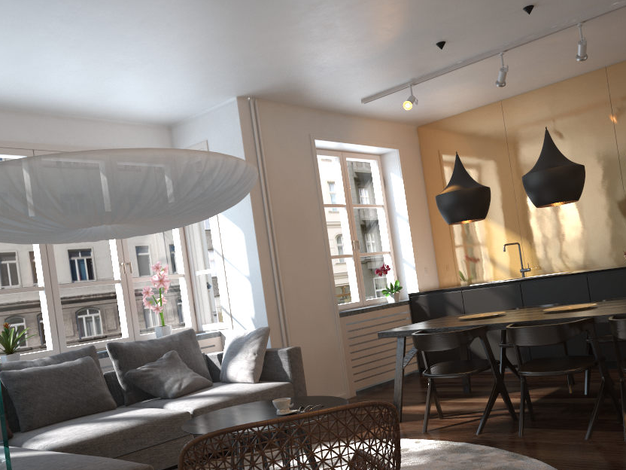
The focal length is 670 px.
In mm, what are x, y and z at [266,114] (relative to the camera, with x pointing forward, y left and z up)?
(6028, 414, 1072)

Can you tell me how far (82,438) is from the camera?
3651 mm

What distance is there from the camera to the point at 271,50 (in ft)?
15.9

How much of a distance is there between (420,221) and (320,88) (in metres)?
2.41

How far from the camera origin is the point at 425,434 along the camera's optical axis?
14.4 ft

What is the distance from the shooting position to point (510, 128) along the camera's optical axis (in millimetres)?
7166

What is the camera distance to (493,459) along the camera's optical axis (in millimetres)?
3550

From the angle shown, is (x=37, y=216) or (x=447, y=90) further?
(x=447, y=90)

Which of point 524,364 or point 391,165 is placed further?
point 391,165

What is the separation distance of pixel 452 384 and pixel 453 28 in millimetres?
3169

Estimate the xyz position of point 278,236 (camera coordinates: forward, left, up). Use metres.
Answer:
(5.88, 0.31, -0.02)

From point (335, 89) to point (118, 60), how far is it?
6.72 ft

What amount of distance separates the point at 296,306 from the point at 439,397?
4.83 ft

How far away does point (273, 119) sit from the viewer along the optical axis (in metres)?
6.08

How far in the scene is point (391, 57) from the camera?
5.37m

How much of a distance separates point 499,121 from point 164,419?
493cm

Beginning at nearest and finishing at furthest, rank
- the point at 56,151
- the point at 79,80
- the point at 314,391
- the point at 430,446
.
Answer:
the point at 430,446 < the point at 79,80 < the point at 56,151 < the point at 314,391

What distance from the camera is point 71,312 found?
168 ft

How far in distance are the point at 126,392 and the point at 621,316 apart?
3340mm

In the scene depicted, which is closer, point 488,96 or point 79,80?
point 79,80

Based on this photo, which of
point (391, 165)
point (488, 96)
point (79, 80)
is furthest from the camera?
point (391, 165)

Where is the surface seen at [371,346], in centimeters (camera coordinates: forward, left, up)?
(661, -58, -112)

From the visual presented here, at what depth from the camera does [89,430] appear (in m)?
3.79
